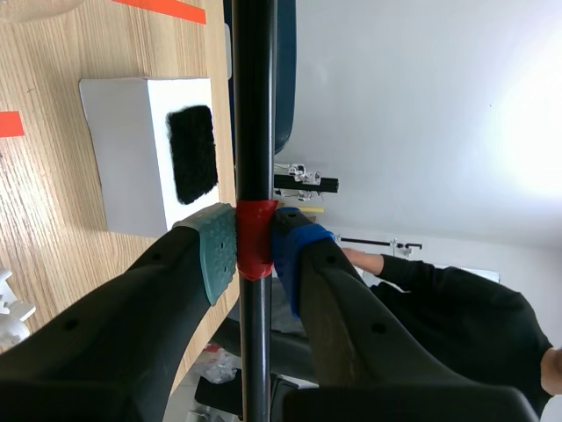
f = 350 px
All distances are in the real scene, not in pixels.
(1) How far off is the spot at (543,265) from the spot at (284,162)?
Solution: 185 centimeters
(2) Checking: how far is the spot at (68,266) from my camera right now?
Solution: 32 centimeters
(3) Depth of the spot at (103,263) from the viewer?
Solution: 36 centimeters
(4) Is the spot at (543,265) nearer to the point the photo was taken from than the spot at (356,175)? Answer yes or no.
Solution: no
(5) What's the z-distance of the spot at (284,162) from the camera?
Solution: 189 centimeters
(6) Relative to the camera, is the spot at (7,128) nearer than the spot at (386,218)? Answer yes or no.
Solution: yes
